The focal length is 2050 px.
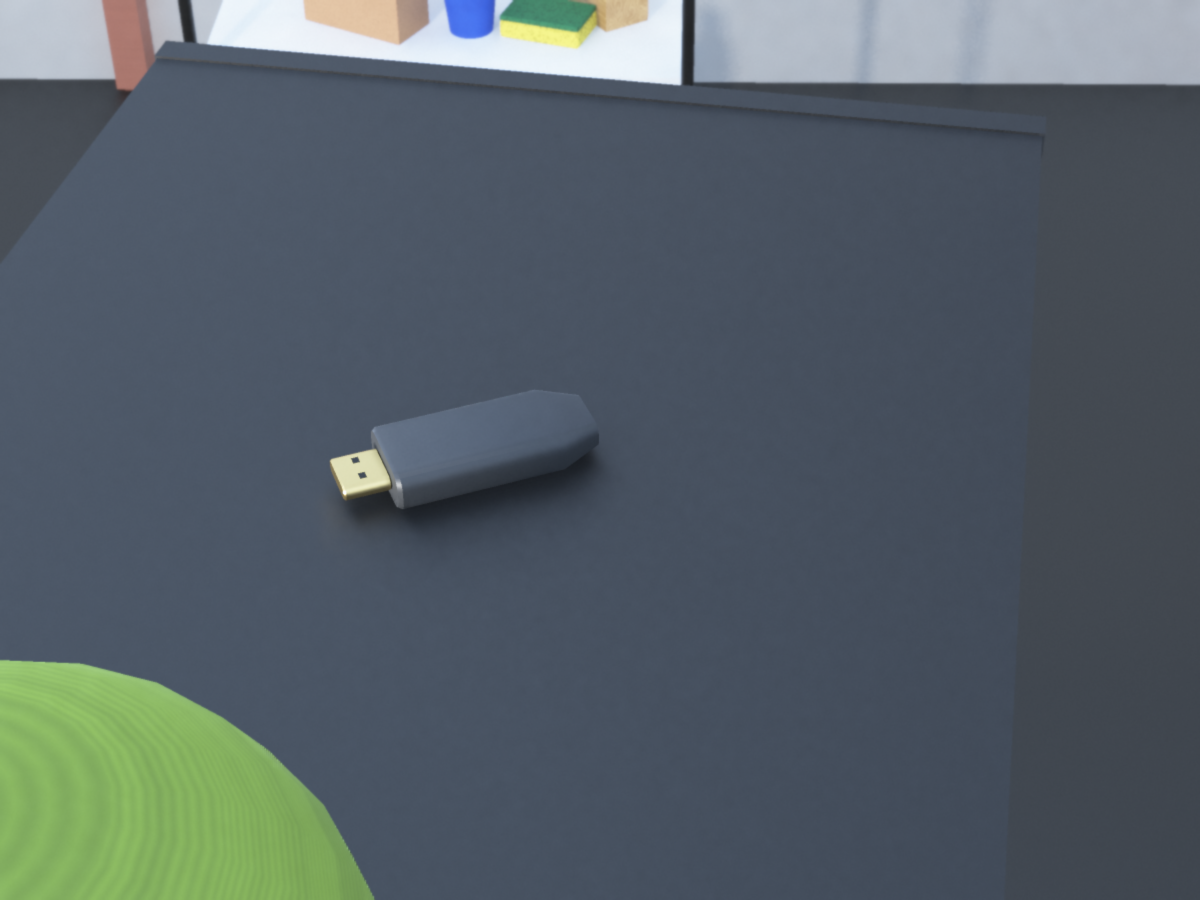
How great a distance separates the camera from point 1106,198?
113.73 inches

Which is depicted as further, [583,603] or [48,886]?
[583,603]

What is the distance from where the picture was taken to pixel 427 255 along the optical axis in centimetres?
34.1

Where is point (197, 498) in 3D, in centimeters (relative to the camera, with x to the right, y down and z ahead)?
(-5.7, 0.7, 29.2)

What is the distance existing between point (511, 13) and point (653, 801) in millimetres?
2003

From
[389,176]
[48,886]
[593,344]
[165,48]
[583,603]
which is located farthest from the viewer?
[165,48]

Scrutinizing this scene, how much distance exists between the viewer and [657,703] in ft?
0.852

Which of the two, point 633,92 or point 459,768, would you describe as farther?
point 633,92

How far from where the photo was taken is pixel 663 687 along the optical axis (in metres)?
0.262

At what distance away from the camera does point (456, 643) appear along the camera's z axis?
0.268 meters

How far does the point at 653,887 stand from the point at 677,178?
0.157m

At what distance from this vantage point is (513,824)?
24.4 centimetres

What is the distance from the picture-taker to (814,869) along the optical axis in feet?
0.782

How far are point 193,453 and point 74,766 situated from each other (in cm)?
14.0

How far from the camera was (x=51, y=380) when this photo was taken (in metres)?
0.314

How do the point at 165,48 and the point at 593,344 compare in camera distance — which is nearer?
the point at 593,344

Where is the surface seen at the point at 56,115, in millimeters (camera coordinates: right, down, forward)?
(-823, -507, 3098)

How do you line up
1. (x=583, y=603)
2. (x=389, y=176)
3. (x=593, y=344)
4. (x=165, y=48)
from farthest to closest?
(x=165, y=48)
(x=389, y=176)
(x=593, y=344)
(x=583, y=603)

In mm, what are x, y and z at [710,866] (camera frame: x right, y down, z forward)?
(13, 49, 239)

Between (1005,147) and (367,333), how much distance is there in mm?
123

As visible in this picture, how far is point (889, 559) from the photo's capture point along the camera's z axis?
11.05 inches

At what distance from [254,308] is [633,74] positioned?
72.38 inches

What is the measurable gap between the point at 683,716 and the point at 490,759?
0.025m
